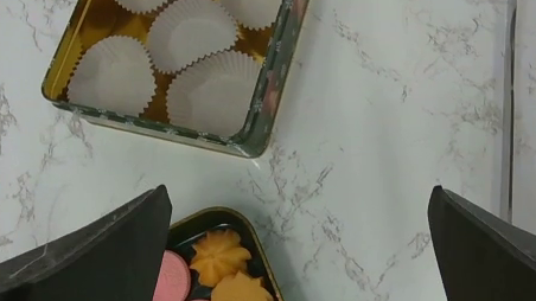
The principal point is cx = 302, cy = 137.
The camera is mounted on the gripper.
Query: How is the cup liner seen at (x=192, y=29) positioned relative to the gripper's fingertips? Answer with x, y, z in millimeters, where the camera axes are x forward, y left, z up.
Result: (214, 84, 106)
